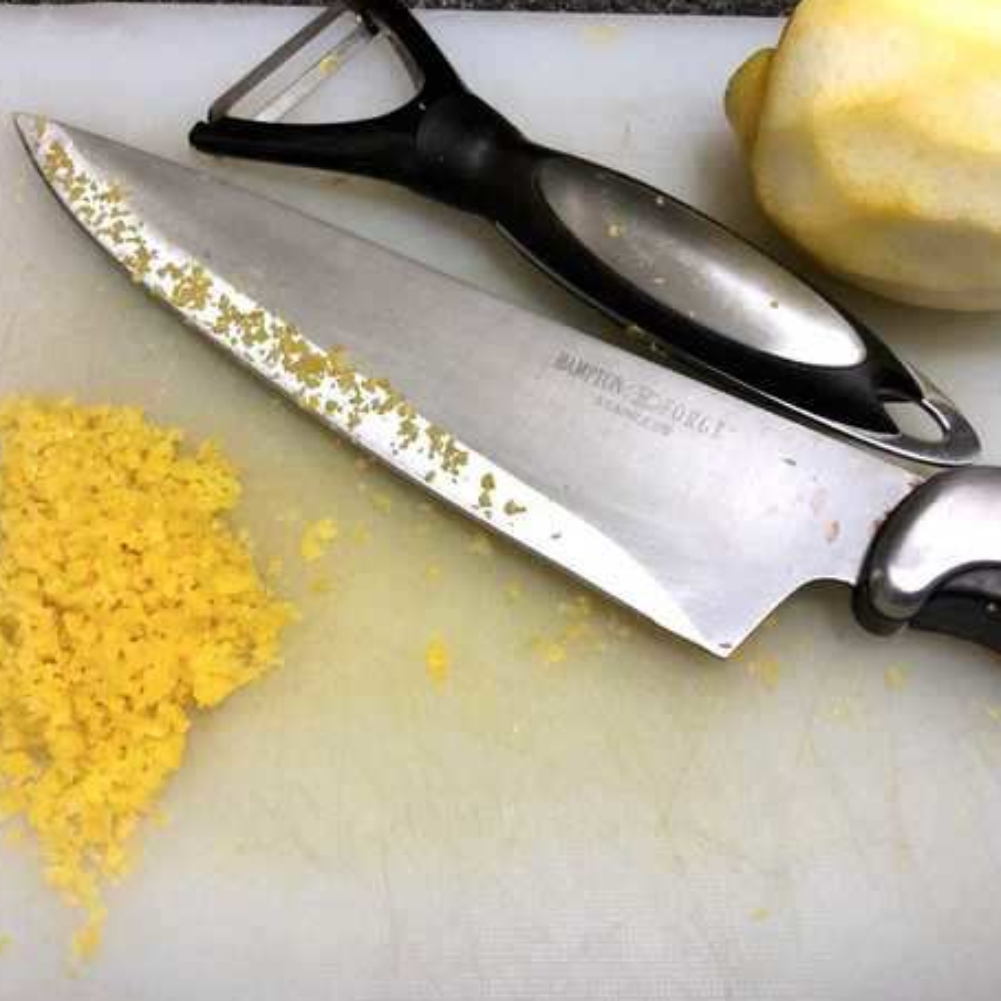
**Question:** How much does the stainless steel blade at (x=494, y=400) measure along its longest side? In m, please. Leave out the unit.
**Answer:** 0.17

**Question:** How much does the vegetable peeler at (x=587, y=234) measure along its longest side? In m, please. Leave out the unit.
**Answer:** 0.15

**Question:** For this image, determine the depth of the peeler blade at (x=296, y=67). In m, please. Leave out the unit.
**Answer:** 0.40

**Question:** I'm wondering whether the stainless steel blade at (x=494, y=400) is less wide than 0.057 metres. Answer yes or no.
**Answer:** yes

